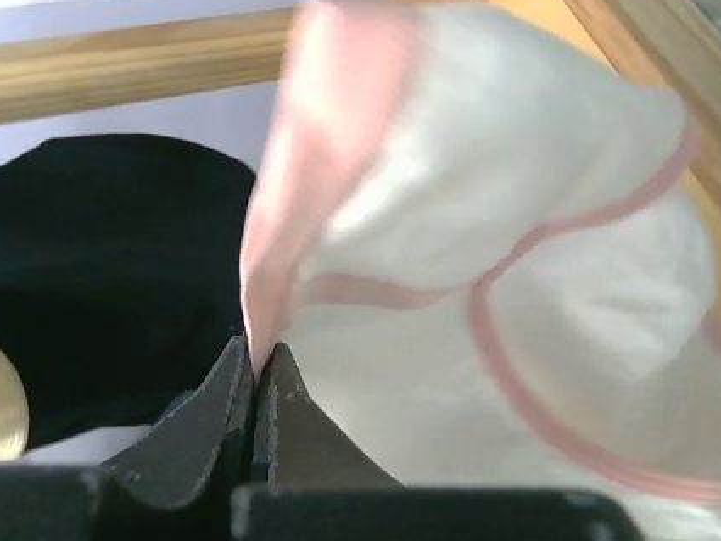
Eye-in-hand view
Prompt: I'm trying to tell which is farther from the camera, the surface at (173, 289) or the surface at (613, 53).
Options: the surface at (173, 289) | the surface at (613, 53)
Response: the surface at (173, 289)

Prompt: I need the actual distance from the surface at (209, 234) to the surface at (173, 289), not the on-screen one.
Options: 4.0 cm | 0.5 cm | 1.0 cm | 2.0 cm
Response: 4.0 cm

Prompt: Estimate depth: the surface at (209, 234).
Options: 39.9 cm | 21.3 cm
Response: 39.9 cm

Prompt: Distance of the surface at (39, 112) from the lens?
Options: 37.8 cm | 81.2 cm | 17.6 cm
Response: 37.8 cm

